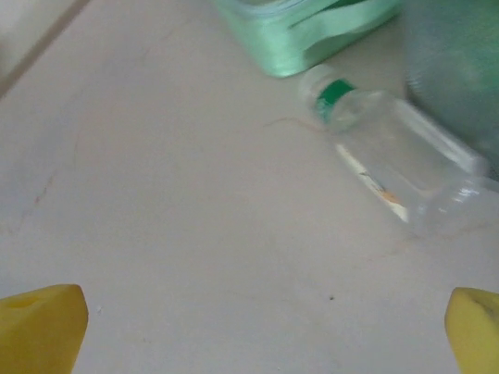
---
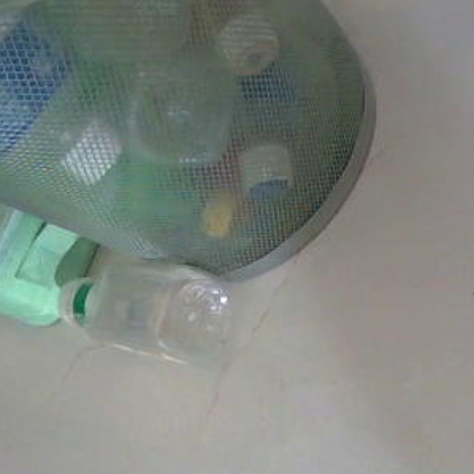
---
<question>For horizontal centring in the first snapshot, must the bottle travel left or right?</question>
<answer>left</answer>
